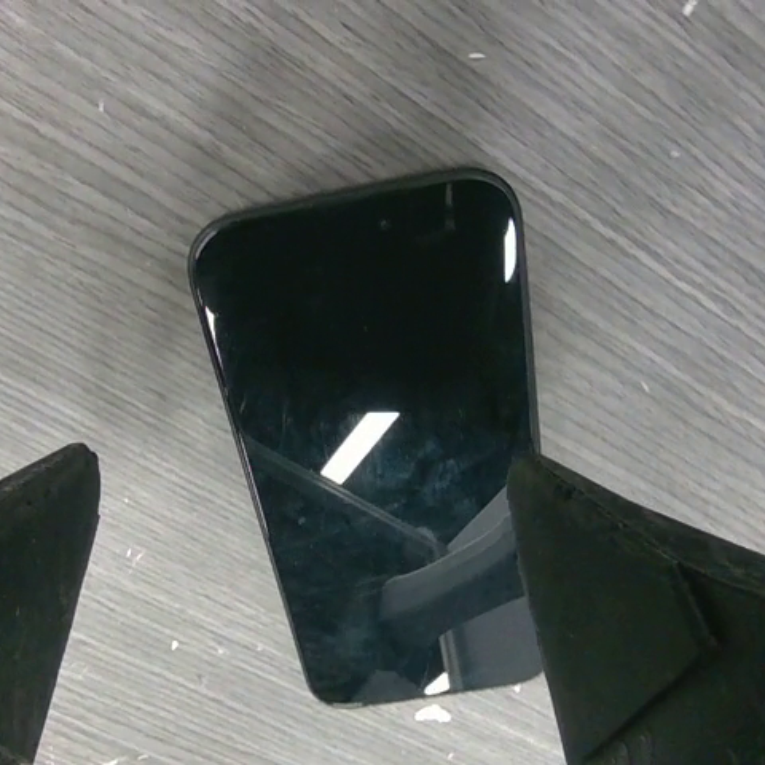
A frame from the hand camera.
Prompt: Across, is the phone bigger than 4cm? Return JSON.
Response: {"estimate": true}

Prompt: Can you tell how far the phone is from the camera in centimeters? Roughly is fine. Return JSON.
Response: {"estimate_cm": 17}

